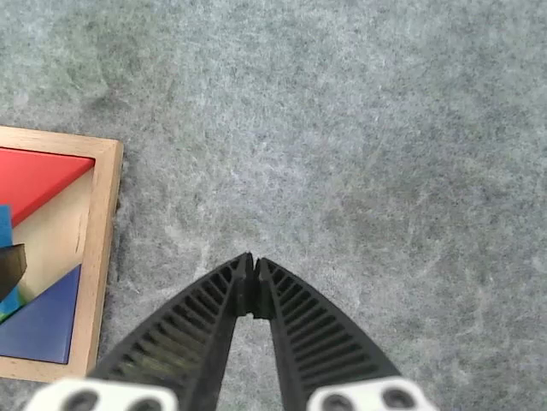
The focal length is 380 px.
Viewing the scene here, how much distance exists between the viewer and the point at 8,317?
0.189 metres

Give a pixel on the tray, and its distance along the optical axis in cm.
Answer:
(101, 257), 19.0 cm

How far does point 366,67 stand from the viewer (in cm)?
20.5

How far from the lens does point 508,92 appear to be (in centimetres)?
20.5

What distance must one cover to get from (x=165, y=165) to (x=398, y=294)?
0.452 feet

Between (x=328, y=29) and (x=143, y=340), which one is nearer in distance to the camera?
(x=143, y=340)

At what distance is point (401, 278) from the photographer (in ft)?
0.652

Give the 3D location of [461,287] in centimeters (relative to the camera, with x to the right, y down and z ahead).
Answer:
(9.2, 4.2, 19.9)

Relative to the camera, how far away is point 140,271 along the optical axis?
0.647 feet

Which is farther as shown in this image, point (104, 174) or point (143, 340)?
point (104, 174)

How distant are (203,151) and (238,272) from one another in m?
0.098

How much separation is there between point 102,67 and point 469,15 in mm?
197

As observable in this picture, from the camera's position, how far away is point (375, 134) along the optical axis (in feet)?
0.667

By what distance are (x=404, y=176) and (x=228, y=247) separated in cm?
9.9

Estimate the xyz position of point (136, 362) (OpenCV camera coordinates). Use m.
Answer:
(-0.031, 0.033, 0.083)

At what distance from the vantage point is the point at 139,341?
0.088 meters

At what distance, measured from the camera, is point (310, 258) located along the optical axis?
7.83 inches
